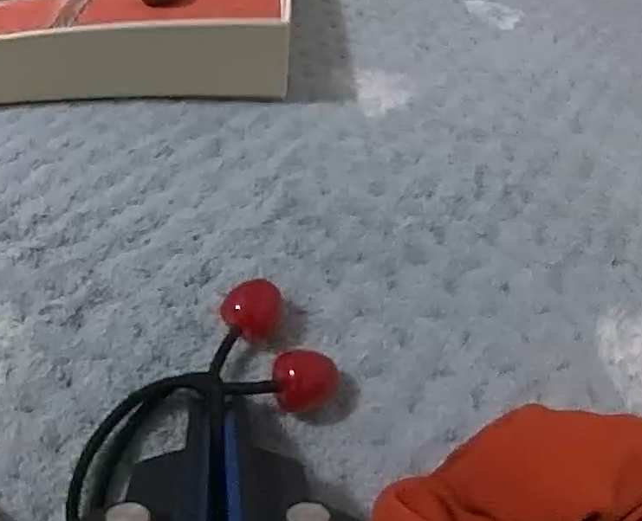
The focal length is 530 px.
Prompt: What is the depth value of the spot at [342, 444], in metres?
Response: The spot at [342, 444] sits about 0.120 metres away.

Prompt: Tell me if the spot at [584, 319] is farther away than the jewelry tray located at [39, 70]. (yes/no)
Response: no

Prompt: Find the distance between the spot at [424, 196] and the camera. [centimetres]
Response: Estimated at 17.7 centimetres.

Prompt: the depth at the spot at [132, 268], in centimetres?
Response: 14.7 centimetres or so.

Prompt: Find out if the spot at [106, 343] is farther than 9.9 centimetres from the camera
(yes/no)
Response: yes

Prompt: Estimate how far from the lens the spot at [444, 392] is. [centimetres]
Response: It's roughly 13.1 centimetres from the lens.

